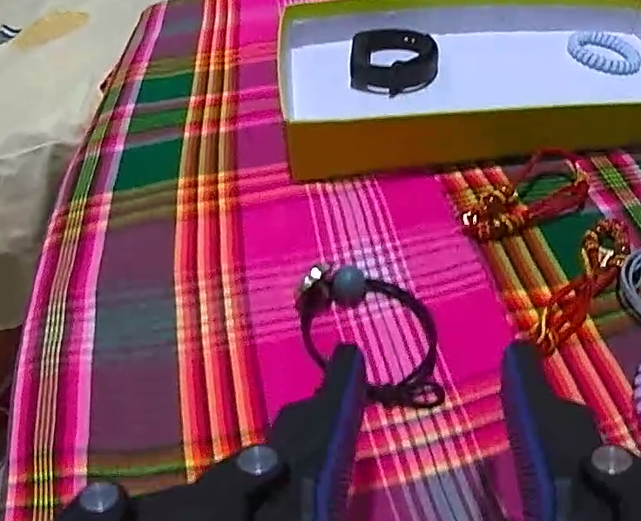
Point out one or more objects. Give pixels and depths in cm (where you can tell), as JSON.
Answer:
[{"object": "shallow yellow-green box", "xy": [525, 131], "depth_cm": 23.8}, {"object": "grey bead", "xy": [350, 287], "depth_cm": 20.3}, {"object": "plaid cloth", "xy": [263, 231], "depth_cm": 23.5}, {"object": "black band", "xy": [396, 59]}, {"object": "pale blue coil ring", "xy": [601, 51]}]

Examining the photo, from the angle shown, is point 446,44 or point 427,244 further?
point 446,44

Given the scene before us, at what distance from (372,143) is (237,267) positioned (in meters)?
0.082

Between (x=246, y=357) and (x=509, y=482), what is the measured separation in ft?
0.332

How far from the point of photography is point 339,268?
0.206m

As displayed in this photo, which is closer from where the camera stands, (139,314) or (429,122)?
(139,314)

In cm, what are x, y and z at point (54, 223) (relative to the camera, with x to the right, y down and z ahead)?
(-13.9, -1.6, 25.3)

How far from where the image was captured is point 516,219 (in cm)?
21.7

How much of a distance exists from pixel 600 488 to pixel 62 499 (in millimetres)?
167

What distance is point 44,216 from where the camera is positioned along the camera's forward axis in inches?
18.36

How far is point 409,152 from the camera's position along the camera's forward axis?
244mm

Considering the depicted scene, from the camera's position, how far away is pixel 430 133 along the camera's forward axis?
9.33 inches

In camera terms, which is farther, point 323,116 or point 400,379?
point 323,116

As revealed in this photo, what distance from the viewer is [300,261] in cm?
22.3

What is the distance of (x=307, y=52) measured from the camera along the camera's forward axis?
34.3 cm

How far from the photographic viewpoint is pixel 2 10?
27.87 inches

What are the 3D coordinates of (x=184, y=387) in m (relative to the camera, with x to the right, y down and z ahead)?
(-0.051, 0.046, 0.188)

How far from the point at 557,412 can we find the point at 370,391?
93 mm
